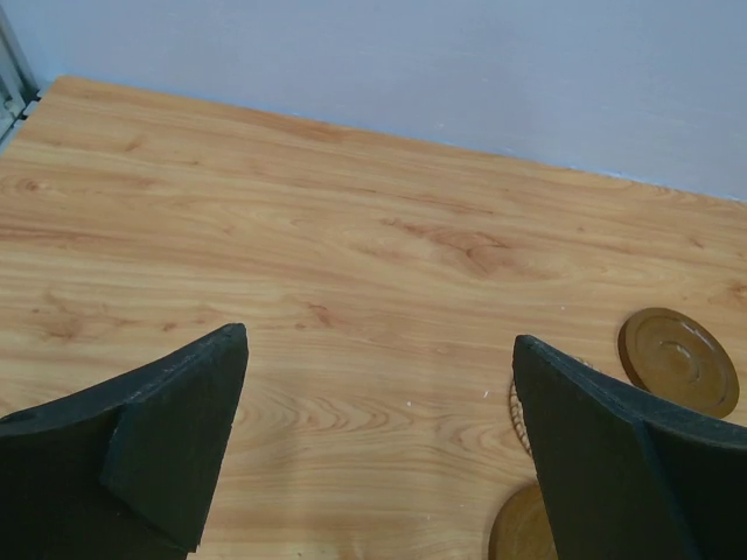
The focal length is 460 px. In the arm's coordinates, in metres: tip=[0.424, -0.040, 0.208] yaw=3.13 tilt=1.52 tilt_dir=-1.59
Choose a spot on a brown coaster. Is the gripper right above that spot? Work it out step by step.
Brown coaster: at (672, 358)
Where the gripper would land: (322, 483)
Offset right in the picture ≈ 0.303 m
Offset up in the picture ≈ 0.125 m
Picture right, in the arm's axes = (cos(yaw), sin(yaw)) = (cos(3.13), sin(3.13)) = (-1.000, 0.012)
Picture up, in the arm's axes = (-sin(yaw), cos(yaw)) = (-0.012, -1.000)
Move = offset right * picture right + offset up * picture up = 0.303 * (-1.000, 0.012) + 0.125 * (-0.012, -1.000) = (-0.304, -0.121) m
Target = tip + move = (0.424, -0.040) + (-0.304, -0.121) = (0.120, -0.161) m
Length of the move = sqrt((-0.304)^2 + (-0.121)^2) = 0.327 m
Lined up (within 0.02 m)? 0.327 >= 0.02, so no
